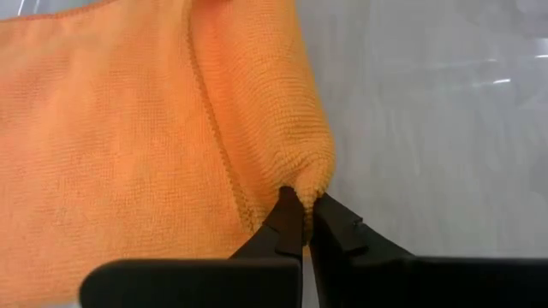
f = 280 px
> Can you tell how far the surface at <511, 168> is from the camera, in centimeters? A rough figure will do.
12 centimetres
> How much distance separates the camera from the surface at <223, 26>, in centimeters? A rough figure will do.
13 centimetres
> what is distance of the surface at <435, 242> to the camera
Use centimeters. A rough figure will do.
11 centimetres
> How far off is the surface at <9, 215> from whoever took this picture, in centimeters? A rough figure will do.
13 centimetres
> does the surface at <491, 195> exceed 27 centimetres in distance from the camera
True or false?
false
